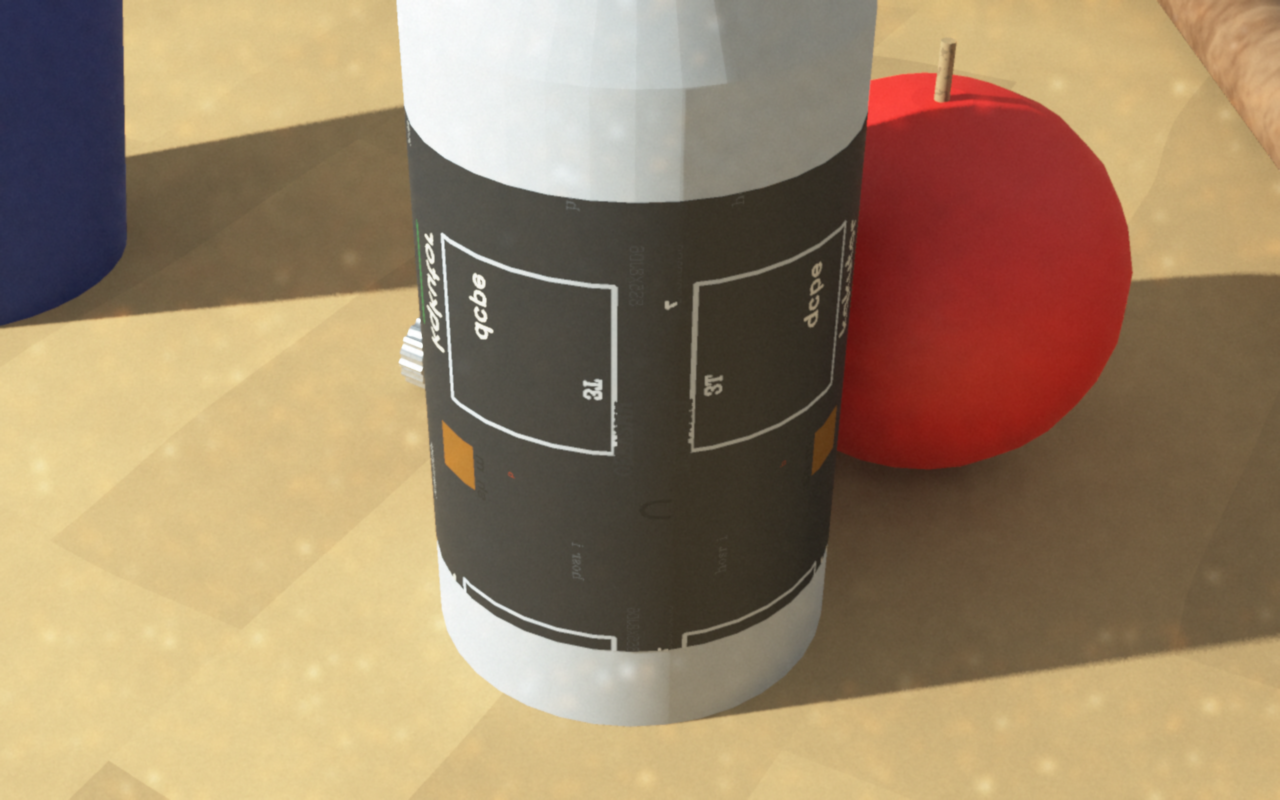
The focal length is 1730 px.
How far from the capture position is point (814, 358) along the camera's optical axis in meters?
0.23

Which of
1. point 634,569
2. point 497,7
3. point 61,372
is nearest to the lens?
point 497,7

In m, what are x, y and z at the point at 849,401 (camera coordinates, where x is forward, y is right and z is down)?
(0.278, 0.034, 0.000)

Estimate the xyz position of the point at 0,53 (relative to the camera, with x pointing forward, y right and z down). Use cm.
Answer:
(30.8, -11.4, -6.2)

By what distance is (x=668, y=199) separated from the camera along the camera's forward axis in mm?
205

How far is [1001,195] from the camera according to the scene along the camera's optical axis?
0.879 feet

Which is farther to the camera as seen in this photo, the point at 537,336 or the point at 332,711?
the point at 332,711

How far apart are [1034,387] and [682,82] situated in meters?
0.10

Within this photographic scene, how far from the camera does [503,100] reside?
202 mm

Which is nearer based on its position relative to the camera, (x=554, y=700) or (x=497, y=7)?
(x=497, y=7)

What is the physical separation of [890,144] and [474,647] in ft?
0.33

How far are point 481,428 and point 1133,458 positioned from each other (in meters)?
0.13

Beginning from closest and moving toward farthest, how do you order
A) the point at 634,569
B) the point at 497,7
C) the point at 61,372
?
the point at 497,7
the point at 634,569
the point at 61,372

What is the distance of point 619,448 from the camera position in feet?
0.74

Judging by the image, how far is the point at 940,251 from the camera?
0.27 metres

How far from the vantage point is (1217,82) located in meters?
0.42

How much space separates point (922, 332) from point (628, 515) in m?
0.06

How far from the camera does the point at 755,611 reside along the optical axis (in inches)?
9.83

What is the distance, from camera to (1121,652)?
26.9cm

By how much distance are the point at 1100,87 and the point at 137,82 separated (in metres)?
0.24

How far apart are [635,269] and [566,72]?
2.6 centimetres

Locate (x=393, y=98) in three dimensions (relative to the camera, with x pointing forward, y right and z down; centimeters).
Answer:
(42.9, -6.1, -7.5)
